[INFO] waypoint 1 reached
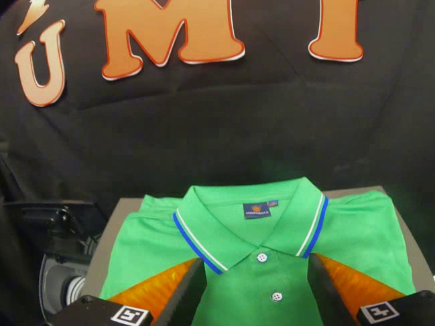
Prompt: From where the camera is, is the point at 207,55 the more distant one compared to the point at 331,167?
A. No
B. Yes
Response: A. No

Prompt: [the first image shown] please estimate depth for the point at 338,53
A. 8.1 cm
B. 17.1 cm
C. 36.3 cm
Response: C. 36.3 cm

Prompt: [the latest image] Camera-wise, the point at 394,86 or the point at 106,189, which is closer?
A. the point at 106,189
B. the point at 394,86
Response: B. the point at 394,86

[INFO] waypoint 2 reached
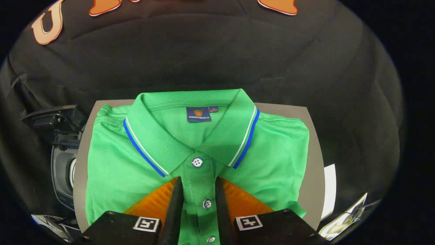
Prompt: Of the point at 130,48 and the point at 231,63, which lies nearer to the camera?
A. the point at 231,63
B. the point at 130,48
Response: B. the point at 130,48

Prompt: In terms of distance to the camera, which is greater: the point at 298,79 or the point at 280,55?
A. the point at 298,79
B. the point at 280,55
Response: A. the point at 298,79

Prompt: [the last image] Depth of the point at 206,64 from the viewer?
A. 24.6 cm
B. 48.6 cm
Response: B. 48.6 cm

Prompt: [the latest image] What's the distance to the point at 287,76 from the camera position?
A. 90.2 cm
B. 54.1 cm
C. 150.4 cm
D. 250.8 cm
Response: B. 54.1 cm

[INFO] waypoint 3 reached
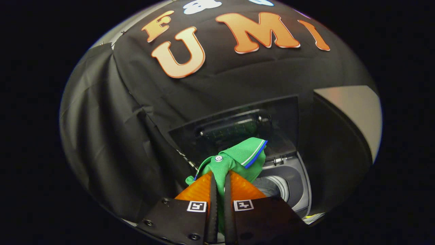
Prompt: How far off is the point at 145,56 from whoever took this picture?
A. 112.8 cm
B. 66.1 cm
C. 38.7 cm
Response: C. 38.7 cm

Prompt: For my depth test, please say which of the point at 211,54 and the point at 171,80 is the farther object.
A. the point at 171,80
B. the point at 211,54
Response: A. the point at 171,80

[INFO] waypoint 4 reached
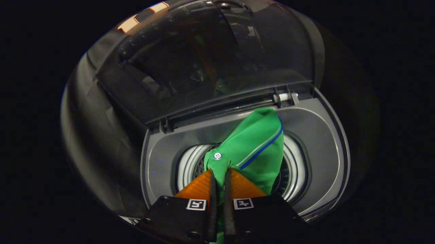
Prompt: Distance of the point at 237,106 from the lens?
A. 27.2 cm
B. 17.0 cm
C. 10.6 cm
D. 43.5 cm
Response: B. 17.0 cm

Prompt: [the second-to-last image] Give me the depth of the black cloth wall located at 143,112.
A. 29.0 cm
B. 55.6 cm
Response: B. 55.6 cm

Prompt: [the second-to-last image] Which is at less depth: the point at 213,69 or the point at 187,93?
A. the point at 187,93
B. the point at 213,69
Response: B. the point at 213,69

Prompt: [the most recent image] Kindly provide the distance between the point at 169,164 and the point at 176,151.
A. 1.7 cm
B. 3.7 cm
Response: B. 3.7 cm

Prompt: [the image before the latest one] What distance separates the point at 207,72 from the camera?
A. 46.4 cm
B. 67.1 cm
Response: A. 46.4 cm

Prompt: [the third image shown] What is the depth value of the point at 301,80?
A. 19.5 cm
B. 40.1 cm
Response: B. 40.1 cm

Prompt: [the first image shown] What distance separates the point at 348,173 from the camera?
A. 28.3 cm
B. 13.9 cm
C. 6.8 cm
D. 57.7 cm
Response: D. 57.7 cm

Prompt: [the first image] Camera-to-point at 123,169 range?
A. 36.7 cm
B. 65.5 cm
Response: B. 65.5 cm

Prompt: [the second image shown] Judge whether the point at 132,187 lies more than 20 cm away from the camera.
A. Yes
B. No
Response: B. No

